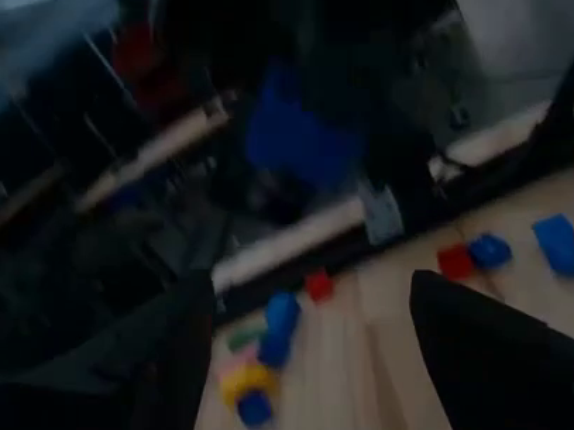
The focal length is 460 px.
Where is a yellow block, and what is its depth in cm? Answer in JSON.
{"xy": [253, 377], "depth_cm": 52.8}
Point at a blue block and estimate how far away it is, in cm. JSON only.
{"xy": [556, 236], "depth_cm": 43.1}
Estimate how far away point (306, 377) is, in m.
0.522
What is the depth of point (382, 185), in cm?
62.2
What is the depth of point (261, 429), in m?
0.498
